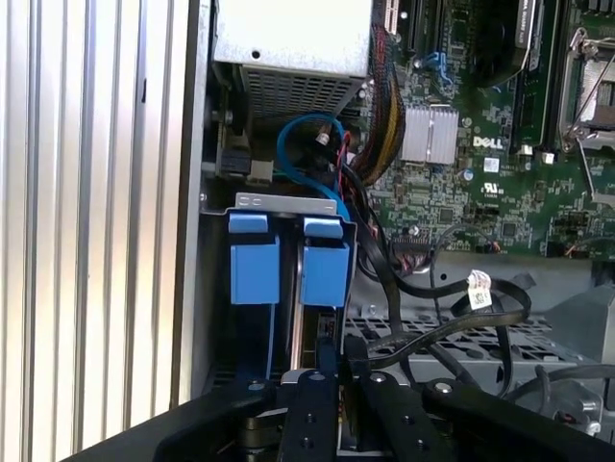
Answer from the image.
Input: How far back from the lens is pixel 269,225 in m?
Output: 0.167 meters.
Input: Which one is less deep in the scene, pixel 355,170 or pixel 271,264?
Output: Pixel 271,264.
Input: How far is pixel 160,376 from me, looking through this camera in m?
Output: 0.322 meters.
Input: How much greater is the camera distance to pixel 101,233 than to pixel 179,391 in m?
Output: 0.149 meters.
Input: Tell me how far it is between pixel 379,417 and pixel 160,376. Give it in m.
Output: 0.282 meters.
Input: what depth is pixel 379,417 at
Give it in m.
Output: 0.091 meters.
